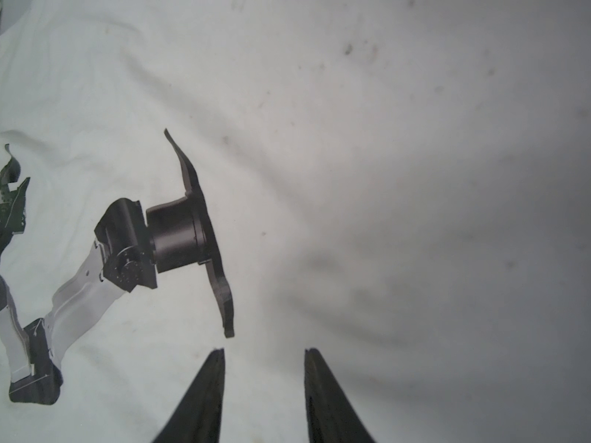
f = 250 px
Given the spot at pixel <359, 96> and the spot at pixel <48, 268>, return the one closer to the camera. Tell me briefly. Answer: Should be the spot at pixel <359, 96>.
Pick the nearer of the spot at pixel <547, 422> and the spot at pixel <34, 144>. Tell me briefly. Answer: The spot at pixel <547, 422>.
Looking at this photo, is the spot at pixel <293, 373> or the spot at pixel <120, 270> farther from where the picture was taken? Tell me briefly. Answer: The more distant is the spot at pixel <120, 270>.
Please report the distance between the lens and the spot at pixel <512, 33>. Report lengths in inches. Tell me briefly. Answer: Approximately 4.2 inches.
